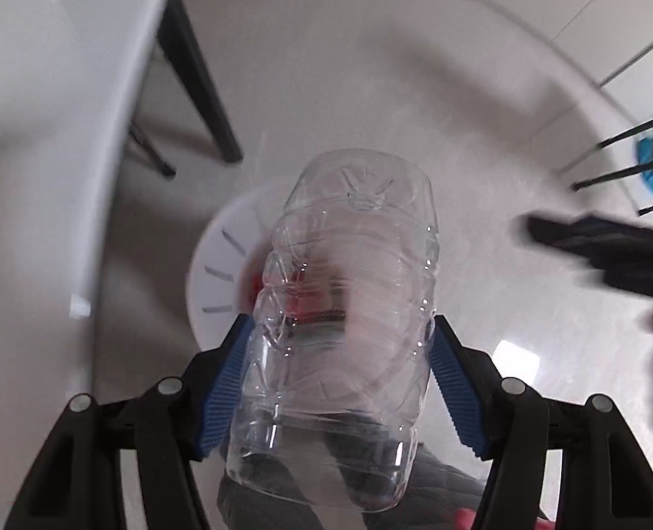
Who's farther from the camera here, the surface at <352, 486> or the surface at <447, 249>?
The more distant is the surface at <447, 249>.
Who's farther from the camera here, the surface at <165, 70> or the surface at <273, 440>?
The more distant is the surface at <165, 70>.
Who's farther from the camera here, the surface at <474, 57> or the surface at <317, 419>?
The more distant is the surface at <474, 57>.
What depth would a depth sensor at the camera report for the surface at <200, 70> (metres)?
Its depth is about 0.495 metres.
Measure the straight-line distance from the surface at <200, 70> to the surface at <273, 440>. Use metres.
About 0.615 metres.
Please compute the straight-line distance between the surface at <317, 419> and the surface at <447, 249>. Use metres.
That's roughly 0.899 metres.
